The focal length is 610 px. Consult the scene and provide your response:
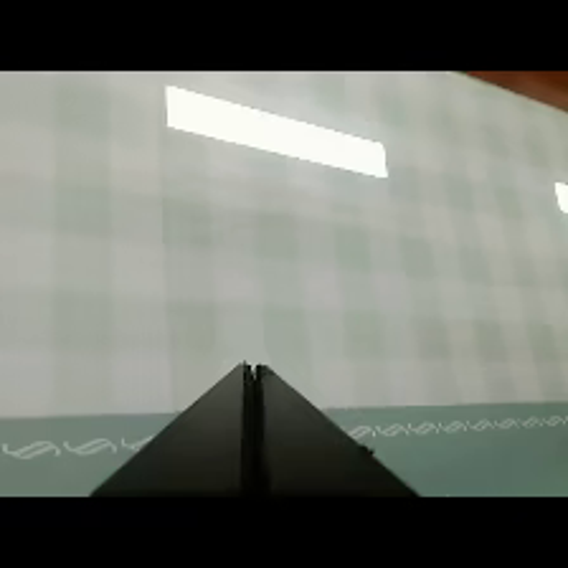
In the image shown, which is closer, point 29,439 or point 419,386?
point 29,439

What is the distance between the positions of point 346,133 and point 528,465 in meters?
0.35

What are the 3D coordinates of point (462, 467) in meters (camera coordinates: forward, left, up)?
(0.519, -0.169, -0.148)

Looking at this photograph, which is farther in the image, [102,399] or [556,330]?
[556,330]

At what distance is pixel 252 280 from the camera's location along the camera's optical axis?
469 millimetres

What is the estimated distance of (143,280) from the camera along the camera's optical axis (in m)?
0.42

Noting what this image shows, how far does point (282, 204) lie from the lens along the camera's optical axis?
50.7cm

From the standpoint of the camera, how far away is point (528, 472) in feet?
1.82

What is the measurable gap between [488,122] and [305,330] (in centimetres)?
38.6

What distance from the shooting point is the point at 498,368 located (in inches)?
22.86

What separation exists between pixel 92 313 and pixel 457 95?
0.49m

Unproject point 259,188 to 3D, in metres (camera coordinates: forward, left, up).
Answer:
(0.499, 0.004, 0.086)

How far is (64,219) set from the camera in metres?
0.41

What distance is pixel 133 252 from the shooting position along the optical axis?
42.5cm

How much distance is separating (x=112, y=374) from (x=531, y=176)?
0.55 meters

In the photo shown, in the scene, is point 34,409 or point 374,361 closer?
point 34,409

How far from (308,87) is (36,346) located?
0.34 metres

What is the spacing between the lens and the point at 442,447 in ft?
1.69

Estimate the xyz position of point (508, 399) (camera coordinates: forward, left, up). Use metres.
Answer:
(0.574, -0.230, -0.100)

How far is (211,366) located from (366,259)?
0.18 meters

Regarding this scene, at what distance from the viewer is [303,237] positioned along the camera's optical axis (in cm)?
50.8
